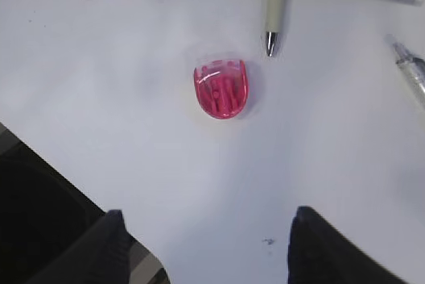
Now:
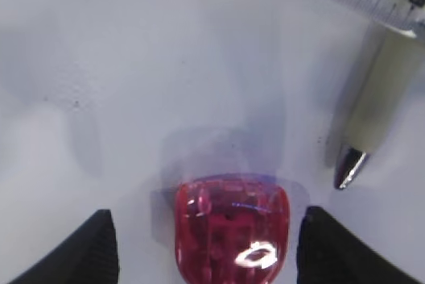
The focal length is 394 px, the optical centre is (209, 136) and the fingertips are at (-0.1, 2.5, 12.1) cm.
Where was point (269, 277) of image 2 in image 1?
[244, 101]
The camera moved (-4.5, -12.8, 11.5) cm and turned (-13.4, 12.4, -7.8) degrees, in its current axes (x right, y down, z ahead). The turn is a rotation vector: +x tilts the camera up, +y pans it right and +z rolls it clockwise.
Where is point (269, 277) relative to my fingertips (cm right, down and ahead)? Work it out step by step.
Same point in image 1: (244, 101)
Lens distortion: small
Corrected for the turn = (244, 101) rotated by (13.4, -12.4, 7.8) degrees = (169, 3)
Parallax in y = 3 - 277 = -274 px
Pixels from centre = 3 - 136 = -133 px
Depth = (focal length × move down - pixels from centre × move ahead) / parallax = (394 × (-12.8) - (-133) × 11.5) / (-274) = (-5043.2 - (-1529.5)) / (-274) = -3513.7 / (-274) = 12.8 cm
Right of the camera = (x - centre x) × depth / focal length = (269 - 209) × 12.8 / 394 = 1.9 cm
Down from the camera = (y - centre y) × depth / focal length = (277 - 136) × 12.8 / 394 = 4.6 cm
Offset = (right, down, depth) - fingertips = (1.9, 4.6, 12.8) - (-0.1, 2.5, 12.1) = (2.0, 2.1, 0.7) cm
Between the fingers? no
